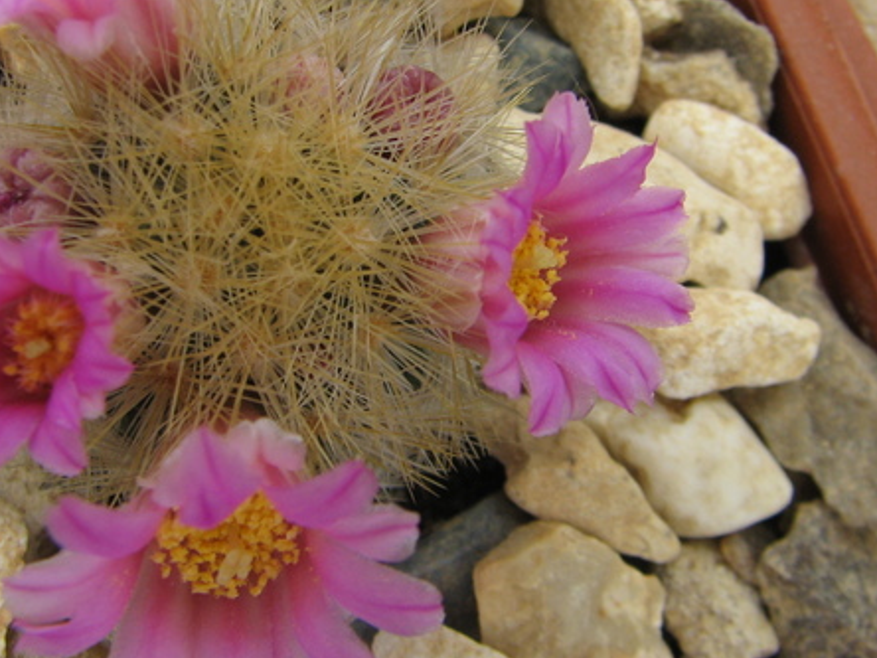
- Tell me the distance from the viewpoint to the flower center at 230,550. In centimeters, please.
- 7.0 cm
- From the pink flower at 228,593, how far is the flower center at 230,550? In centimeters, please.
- 0.2 cm
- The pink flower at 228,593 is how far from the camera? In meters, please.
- 0.070 m
